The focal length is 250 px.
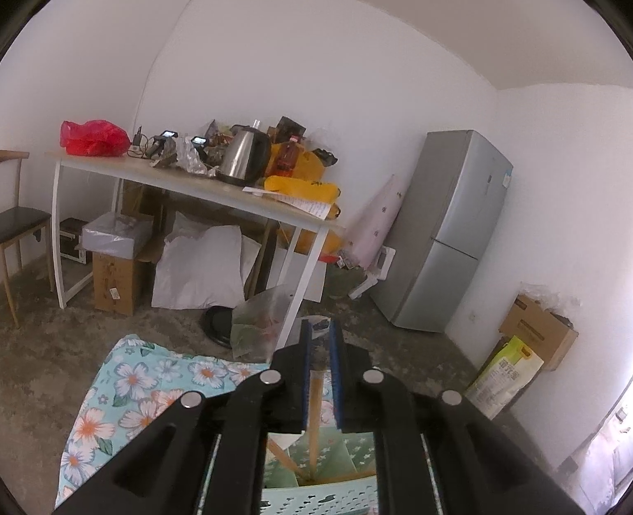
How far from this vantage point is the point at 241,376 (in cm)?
37.5

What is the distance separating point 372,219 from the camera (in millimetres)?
2032

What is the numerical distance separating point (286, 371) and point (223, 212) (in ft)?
5.313

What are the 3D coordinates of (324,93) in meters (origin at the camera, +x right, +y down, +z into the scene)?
(0.061, -1.292, 1.697)

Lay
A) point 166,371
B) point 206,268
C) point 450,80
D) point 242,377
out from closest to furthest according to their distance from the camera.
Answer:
point 166,371, point 242,377, point 206,268, point 450,80

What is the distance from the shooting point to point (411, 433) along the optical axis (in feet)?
0.174

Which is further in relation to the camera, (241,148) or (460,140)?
(460,140)

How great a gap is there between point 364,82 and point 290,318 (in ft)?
6.257

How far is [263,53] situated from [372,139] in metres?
1.158

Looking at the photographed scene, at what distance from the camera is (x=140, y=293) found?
40.75 inches

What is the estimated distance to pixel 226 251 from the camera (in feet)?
4.184

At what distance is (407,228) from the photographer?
6.313 ft

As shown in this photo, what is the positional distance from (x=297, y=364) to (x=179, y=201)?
1.857 metres

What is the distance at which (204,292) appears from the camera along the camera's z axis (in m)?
1.243

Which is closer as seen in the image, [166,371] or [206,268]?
[166,371]

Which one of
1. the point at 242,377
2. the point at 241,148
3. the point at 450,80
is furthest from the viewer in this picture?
the point at 450,80

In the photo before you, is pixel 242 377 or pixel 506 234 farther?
pixel 506 234

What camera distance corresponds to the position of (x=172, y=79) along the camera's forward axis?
1.446 metres

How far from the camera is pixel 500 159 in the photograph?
1.468 meters

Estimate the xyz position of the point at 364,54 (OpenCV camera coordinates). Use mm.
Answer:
(401, -1715, 1599)

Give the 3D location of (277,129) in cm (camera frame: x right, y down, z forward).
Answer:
(-24.8, -81.5, 146.1)

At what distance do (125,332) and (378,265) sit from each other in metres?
1.866

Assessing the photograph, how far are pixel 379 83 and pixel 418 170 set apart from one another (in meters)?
0.821
